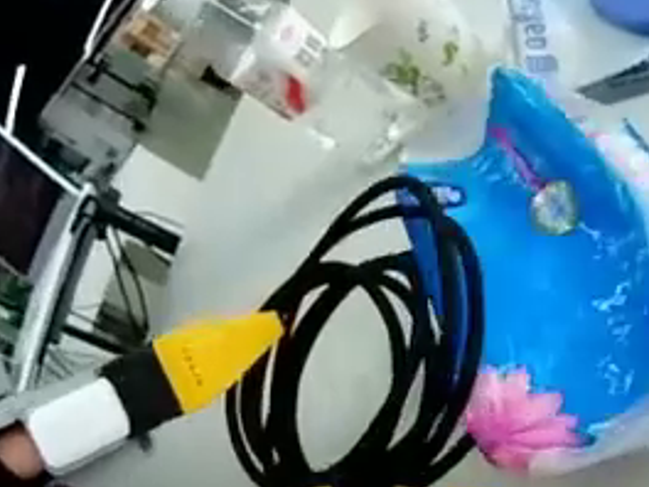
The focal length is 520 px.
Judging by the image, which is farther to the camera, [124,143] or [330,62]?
[124,143]

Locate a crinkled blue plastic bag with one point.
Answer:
[625, 311]

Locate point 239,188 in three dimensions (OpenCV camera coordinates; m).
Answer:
(-0.097, -0.063, 0.586)

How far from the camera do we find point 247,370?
0.18 meters

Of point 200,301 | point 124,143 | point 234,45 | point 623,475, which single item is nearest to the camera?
point 623,475

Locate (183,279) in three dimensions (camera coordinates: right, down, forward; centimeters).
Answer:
(-17.0, 4.2, 60.8)

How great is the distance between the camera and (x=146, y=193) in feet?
6.69

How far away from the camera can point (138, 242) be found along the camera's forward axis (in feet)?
2.72

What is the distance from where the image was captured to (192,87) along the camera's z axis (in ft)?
16.20

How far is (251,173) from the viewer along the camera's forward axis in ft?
1.88

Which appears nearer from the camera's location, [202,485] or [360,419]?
[360,419]

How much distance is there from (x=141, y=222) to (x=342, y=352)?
0.58 meters

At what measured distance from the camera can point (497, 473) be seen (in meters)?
0.17

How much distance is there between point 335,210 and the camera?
36.9cm

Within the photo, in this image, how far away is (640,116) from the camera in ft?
0.62

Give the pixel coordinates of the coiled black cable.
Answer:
[367,330]

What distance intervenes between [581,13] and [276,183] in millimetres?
322

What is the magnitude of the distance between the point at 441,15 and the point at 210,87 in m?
5.03

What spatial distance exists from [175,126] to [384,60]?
514.6 cm
